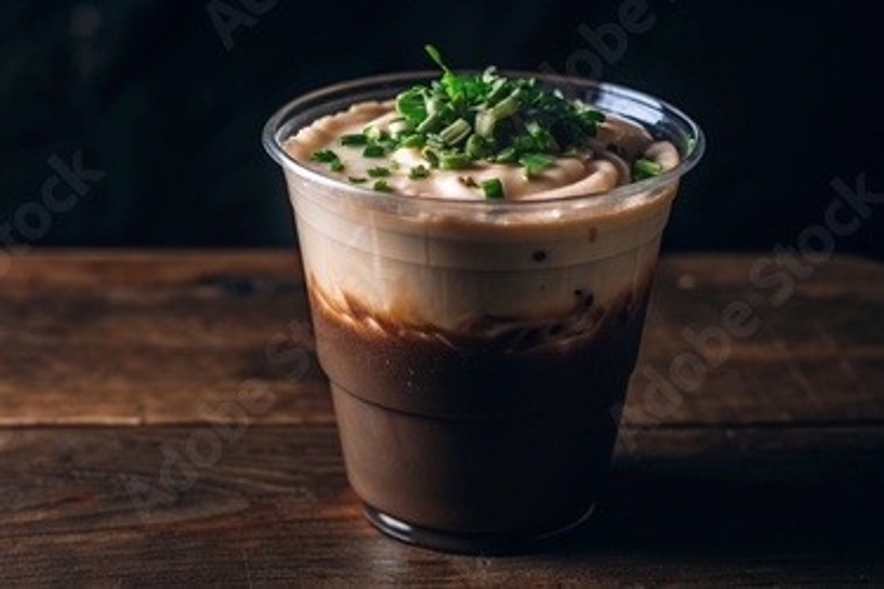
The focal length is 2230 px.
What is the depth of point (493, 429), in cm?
47.6
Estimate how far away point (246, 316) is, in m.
0.599
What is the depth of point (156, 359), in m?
0.572
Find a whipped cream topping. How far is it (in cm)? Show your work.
Position in the image: (465, 182)
Endpoints: (286, 149), (677, 163)
Apparent size = sqrt((677 - 286)**2 + (163 - 149)**2) = 391 px
True size ~ 8.2 cm
Depth = focal length * true size / apparent size = 2230 * 8.2 / 391 = 46.8 cm
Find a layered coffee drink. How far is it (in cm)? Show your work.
Position in the image: (477, 288)
Endpoints: (472, 547), (491, 71)
Apparent size = sqrt((491 - 472)**2 + (547 - 71)**2) = 476 px
True size ~ 10.0 cm
Depth = focal length * true size / apparent size = 2230 * 10.0 / 476 = 46.8 cm
